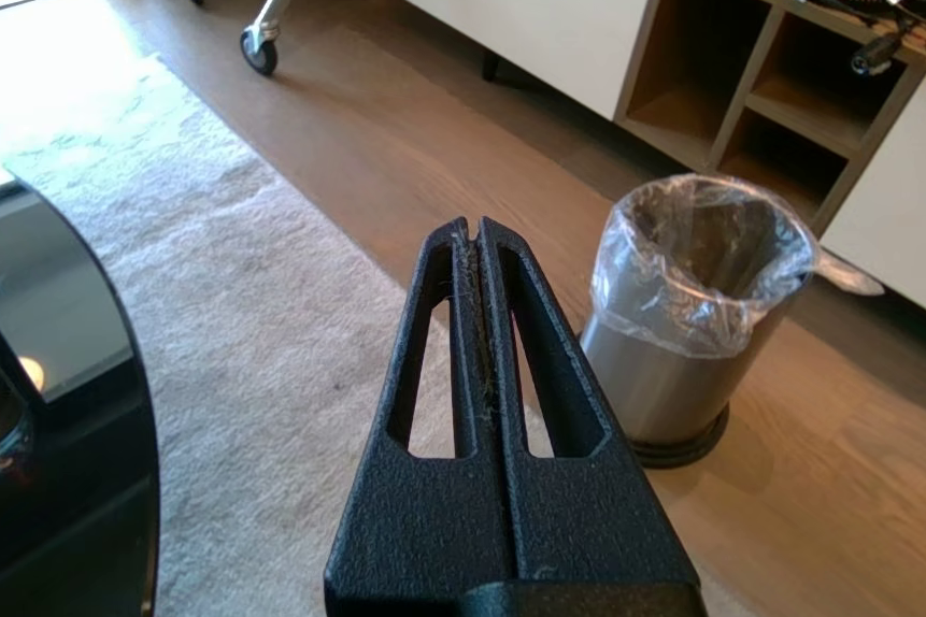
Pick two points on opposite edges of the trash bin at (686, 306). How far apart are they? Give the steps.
Real size ≈ 22.5 cm
Opposite edges: (604, 228), (750, 366)
Apparent size = √((750 - 604)² + (366 - 228)²) = 201 px
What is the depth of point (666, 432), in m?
0.865
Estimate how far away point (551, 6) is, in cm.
120.3
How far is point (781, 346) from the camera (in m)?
1.028
